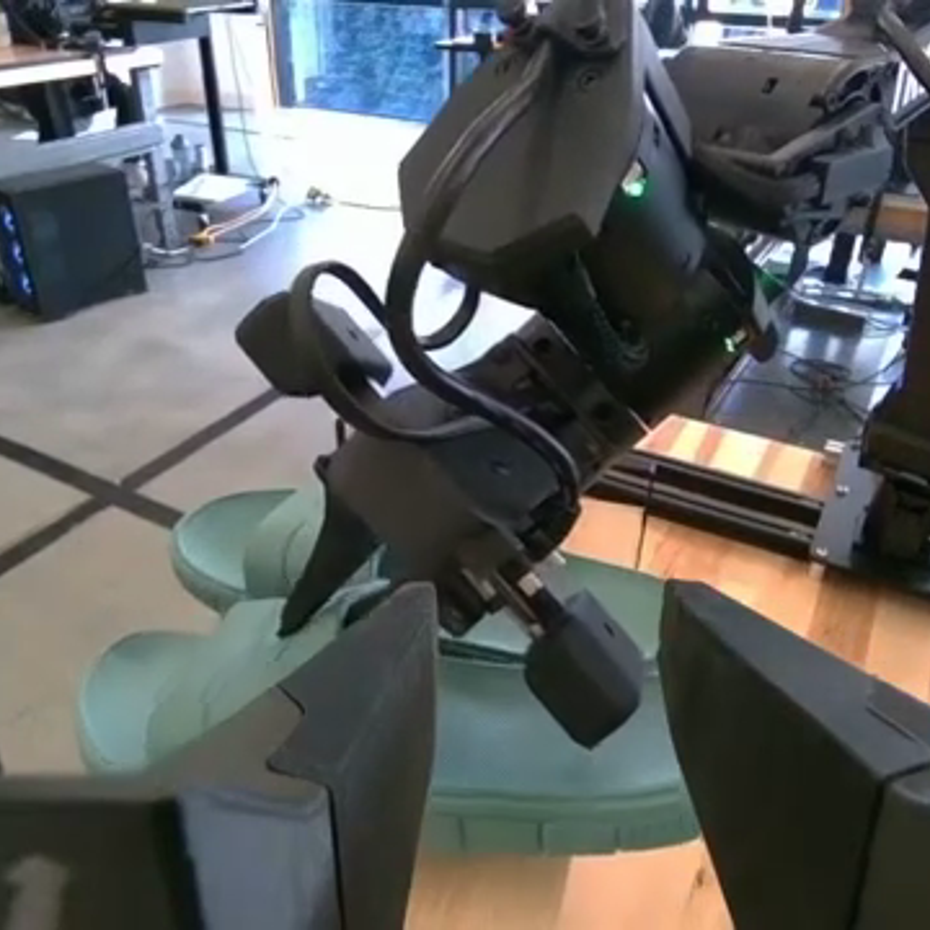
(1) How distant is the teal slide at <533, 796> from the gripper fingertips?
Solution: 213 mm
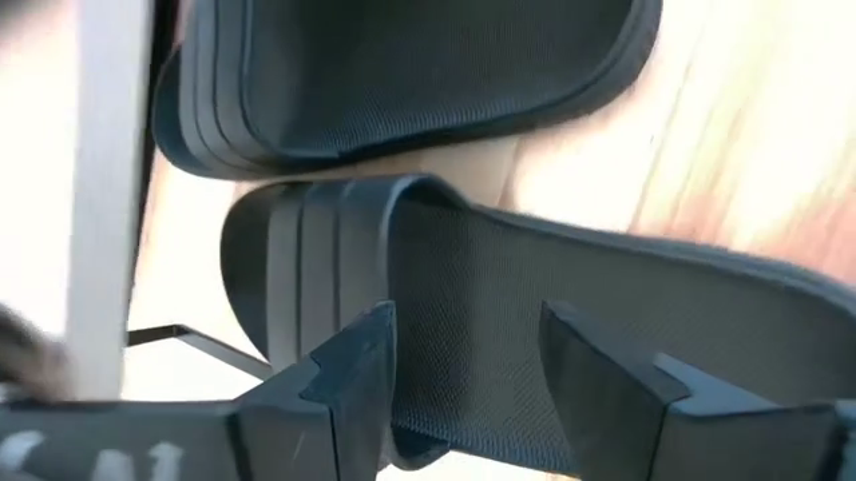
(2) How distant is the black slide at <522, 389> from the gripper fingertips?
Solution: 71 mm
